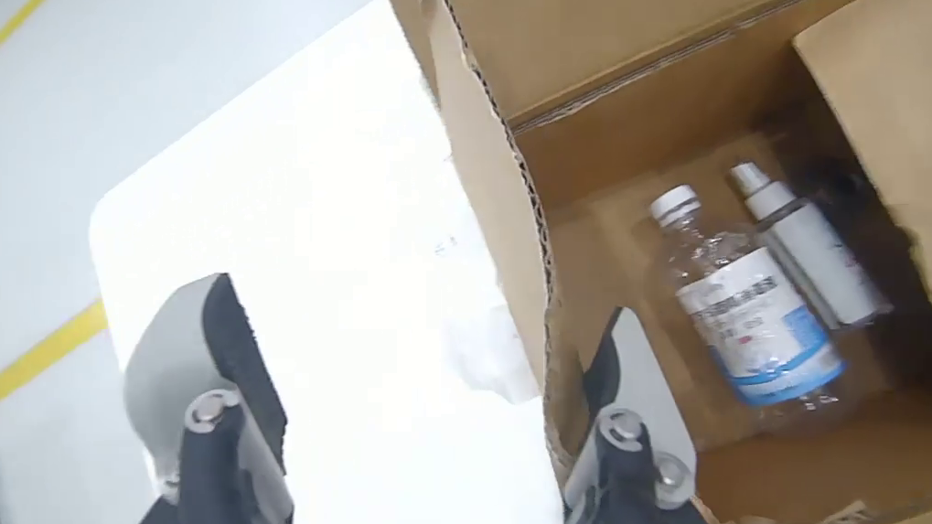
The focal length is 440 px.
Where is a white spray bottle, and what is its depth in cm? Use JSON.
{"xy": [807, 249], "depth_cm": 28.9}
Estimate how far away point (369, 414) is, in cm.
40.8
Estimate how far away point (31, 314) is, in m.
1.440
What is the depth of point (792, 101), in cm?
30.1
